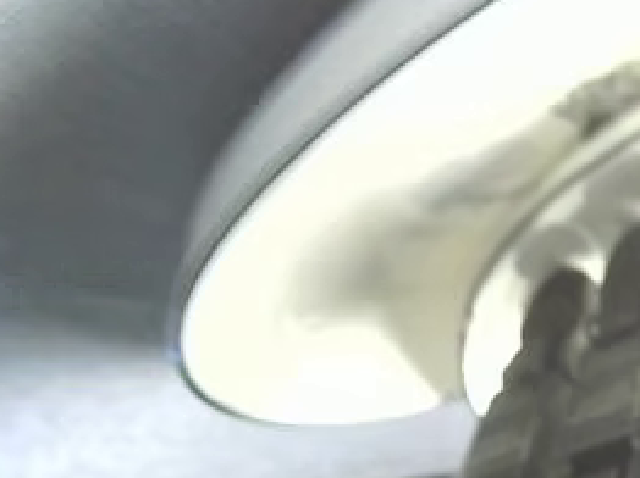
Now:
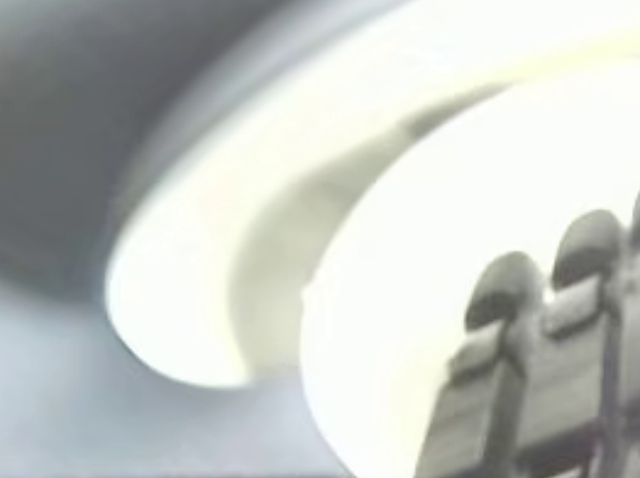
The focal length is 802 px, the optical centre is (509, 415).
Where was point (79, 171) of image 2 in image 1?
[163, 210]
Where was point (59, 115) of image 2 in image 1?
[125, 146]
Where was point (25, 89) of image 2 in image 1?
[73, 117]
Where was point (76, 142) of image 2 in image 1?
[153, 176]
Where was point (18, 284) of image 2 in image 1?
[117, 337]
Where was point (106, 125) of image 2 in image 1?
[186, 152]
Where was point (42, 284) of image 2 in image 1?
[145, 334]
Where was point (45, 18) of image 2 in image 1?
[77, 20]
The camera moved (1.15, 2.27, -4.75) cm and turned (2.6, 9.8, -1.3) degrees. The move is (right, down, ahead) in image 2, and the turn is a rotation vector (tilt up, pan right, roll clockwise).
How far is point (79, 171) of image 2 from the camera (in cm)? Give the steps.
In image 1: (163, 210)
Lens distortion: small
Without the rotation = (163, 210) rotated by (-2.6, -9.8, 1.3) degrees = (-4, 221)
Shift in x = -4 − 79 = -83 px
Pixels from centre = -4 − 509 = -513 px
Depth = (focal length × move right − pixels from centre × move ahead) ÷ shift = (802 × 1.15 − (-513) × (-4.75)) ÷ (-83) = (922.3 − 2436.75) ÷ (-83) = -1514.45 ÷ (-83) = 18.2 cm
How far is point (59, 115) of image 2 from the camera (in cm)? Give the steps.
In image 1: (125, 146)
Lens distortion: small
Without the rotation = (125, 146) rotated by (-2.6, -9.8, 1.3) degrees = (-46, 149)
Shift in x = -46 − 59 = -105 px
Pixels from centre = -46 − 509 = -555 px
Depth = (focal length × move right − pixels from centre × move ahead) ÷ shift = (802 × 1.15 − (-555) × (-4.75)) ÷ (-105) = (922.3 − 2636.25) ÷ (-105) = -1713.95 ÷ (-105) = 16.3 cm
